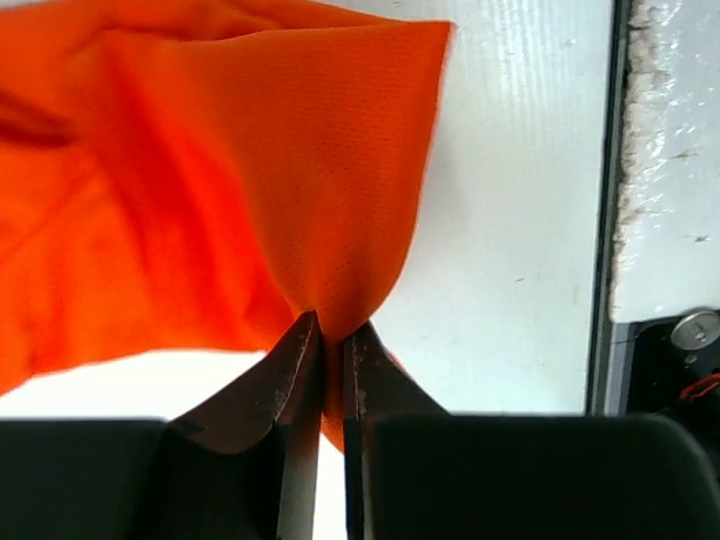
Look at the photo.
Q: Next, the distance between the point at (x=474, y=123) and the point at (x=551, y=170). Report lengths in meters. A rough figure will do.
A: Looks like 0.05 m.
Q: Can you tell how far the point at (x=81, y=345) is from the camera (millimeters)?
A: 291 mm, roughly.
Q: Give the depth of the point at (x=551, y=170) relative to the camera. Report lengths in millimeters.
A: Looks like 263 mm.
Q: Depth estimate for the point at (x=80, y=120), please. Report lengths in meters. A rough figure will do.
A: About 0.23 m from the camera.
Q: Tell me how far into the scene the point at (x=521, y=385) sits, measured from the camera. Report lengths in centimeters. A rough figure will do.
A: It's roughly 35 cm from the lens.
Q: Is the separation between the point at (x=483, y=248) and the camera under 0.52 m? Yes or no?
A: Yes.
